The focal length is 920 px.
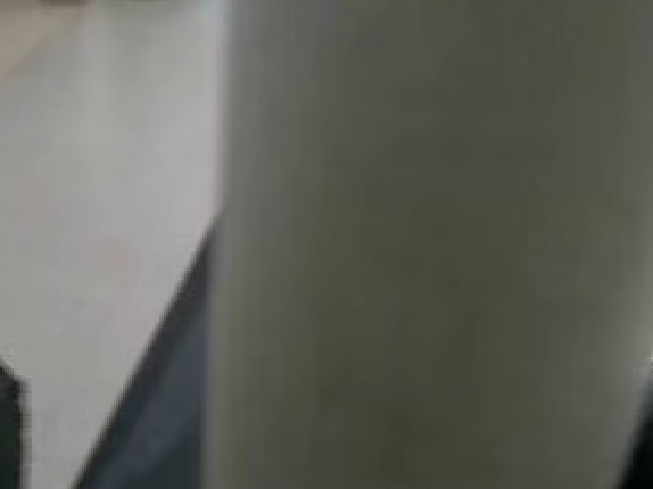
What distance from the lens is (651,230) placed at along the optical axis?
0.216ft

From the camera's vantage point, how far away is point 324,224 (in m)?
0.065

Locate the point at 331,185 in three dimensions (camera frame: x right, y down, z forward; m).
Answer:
(0.000, -0.004, 0.064)

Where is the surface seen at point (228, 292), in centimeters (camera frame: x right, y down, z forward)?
(-0.8, 0.4, 7.2)

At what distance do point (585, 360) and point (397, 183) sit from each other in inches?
0.75

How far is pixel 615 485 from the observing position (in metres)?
0.080

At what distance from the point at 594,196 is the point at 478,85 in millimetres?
11

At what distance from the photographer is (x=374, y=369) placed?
67mm

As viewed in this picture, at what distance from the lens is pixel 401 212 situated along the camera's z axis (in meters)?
0.063

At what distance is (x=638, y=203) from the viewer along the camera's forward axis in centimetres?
6.5

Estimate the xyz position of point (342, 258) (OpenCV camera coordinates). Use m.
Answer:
(0.001, 0.001, 0.065)

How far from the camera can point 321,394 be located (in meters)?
0.069

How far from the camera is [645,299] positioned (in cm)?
6.8

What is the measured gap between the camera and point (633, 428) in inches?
3.05
